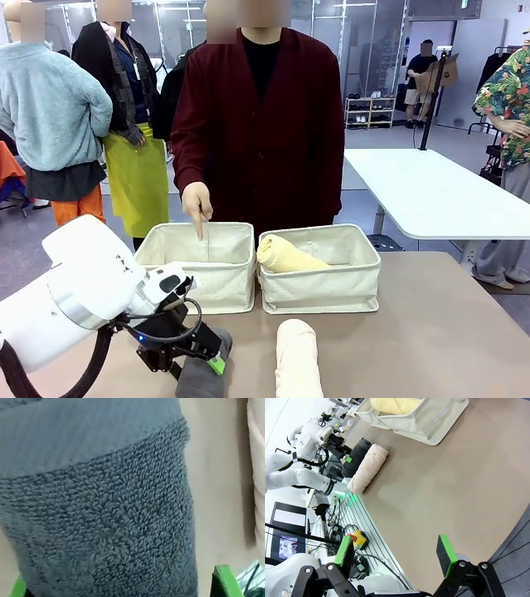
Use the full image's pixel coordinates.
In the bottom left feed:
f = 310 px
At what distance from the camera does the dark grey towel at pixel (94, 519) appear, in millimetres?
95 millimetres

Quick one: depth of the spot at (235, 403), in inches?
8.5 inches

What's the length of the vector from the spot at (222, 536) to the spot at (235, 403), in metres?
0.106 metres

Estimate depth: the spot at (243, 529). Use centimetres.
26.0 centimetres

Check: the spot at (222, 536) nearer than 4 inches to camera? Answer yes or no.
no

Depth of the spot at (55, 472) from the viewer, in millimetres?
87 millimetres

